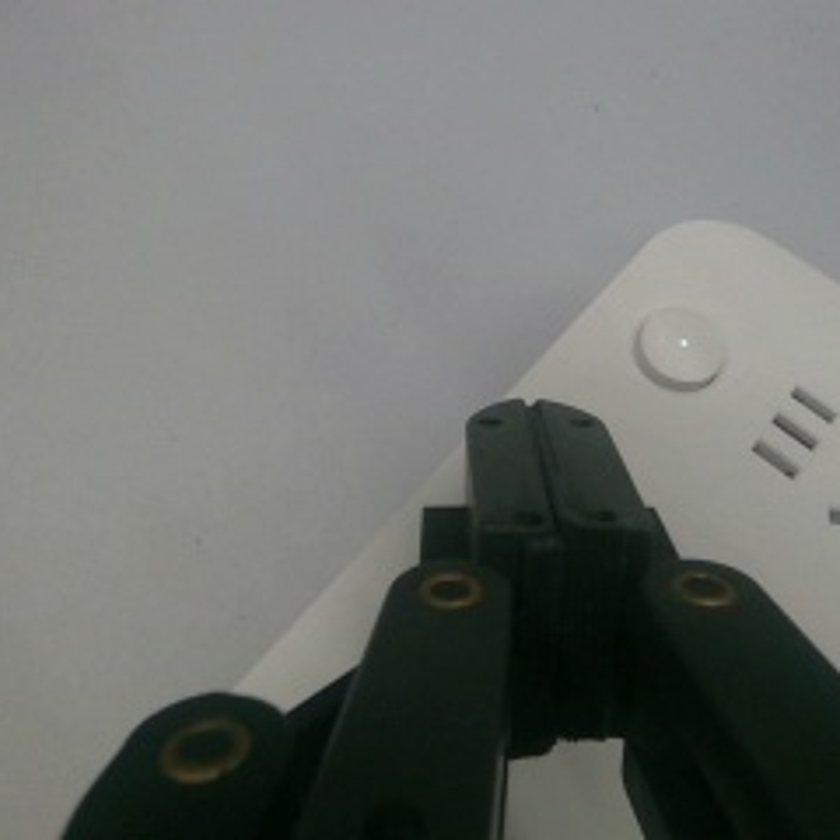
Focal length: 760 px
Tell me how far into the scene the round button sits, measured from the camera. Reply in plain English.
The estimated depth of the round button from the camera is 12.5 cm.

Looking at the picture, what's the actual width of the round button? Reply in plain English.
A gripper closing on the round button needs an opening of about 1.5 cm.

